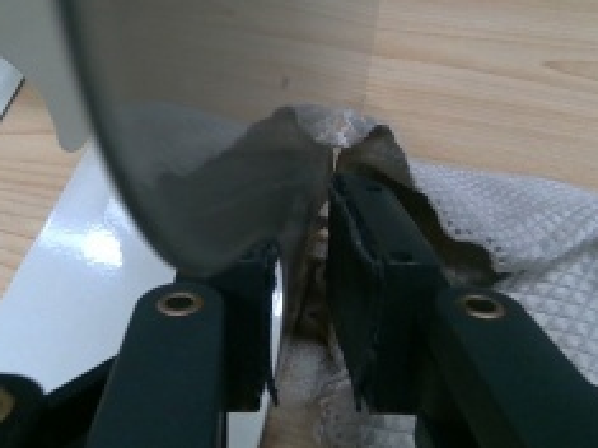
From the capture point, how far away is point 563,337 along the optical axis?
0.106 m

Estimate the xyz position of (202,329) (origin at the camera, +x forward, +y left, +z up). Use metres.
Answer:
(0.065, 0.011, -0.012)

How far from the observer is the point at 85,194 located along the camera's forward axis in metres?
0.179

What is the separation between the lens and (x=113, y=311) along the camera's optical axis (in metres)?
0.159

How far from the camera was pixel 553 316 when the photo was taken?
4.25 inches

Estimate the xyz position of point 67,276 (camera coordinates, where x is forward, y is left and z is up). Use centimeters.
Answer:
(16.4, 7.1, -1.6)

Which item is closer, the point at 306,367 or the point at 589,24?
the point at 306,367

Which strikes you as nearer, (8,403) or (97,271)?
(8,403)

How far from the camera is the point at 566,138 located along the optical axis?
192 millimetres

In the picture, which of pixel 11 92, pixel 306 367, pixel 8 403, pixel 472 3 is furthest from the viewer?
pixel 472 3

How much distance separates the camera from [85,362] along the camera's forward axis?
151mm

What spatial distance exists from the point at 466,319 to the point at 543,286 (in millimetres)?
50

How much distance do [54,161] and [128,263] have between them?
0.051 meters

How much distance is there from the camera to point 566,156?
0.188 metres

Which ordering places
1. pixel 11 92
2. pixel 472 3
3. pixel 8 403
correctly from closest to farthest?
pixel 8 403
pixel 11 92
pixel 472 3

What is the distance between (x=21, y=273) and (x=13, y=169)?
0.139ft

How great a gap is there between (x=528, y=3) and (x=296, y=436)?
0.622ft

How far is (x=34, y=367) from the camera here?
5.89 inches

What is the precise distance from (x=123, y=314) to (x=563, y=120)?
15.9 cm

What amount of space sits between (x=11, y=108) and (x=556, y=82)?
20.1 centimetres

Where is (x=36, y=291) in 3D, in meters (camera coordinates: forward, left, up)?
(0.161, 0.079, -0.020)

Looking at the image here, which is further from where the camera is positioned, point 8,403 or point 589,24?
point 589,24

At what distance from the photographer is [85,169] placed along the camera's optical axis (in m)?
0.183
